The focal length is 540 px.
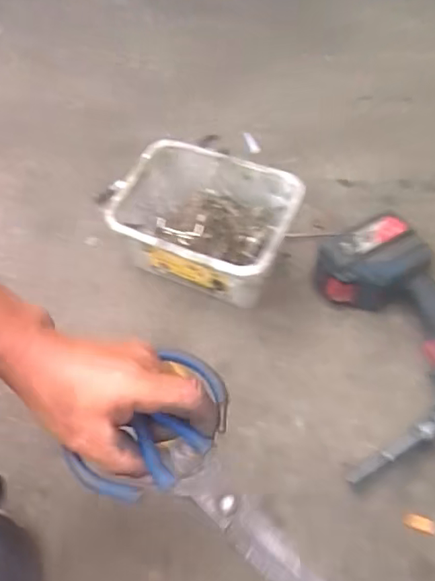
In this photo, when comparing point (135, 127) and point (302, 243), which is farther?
point (135, 127)

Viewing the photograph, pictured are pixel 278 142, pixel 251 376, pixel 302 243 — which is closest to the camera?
pixel 251 376

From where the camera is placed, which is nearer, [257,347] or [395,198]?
[257,347]

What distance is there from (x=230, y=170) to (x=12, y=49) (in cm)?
72.2

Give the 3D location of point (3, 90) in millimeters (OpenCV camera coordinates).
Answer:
(-419, -391, 1026)

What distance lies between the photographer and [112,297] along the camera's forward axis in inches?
24.73

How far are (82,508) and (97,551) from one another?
4.0 cm

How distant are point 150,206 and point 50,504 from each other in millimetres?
343

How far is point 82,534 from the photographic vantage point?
0.467 meters

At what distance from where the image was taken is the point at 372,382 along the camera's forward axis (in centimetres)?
57.5

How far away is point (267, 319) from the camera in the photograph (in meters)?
0.611

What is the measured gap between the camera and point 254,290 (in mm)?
616

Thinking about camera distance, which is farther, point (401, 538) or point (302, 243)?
point (302, 243)

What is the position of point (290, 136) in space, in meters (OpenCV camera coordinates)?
(0.118, -0.251, 0.874)

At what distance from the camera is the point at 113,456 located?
329 mm

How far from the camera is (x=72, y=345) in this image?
13.45 inches

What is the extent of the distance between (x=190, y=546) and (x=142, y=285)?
0.963 ft

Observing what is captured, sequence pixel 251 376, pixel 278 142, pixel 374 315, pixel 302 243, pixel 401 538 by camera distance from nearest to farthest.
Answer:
pixel 401 538 → pixel 251 376 → pixel 374 315 → pixel 302 243 → pixel 278 142

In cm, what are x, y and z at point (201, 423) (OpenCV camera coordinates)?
(-1.0, 8.4, 34.3)

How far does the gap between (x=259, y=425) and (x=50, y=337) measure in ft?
0.870

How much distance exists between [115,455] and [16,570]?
161 millimetres

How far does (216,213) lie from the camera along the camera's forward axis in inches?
23.92

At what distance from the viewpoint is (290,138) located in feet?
2.837
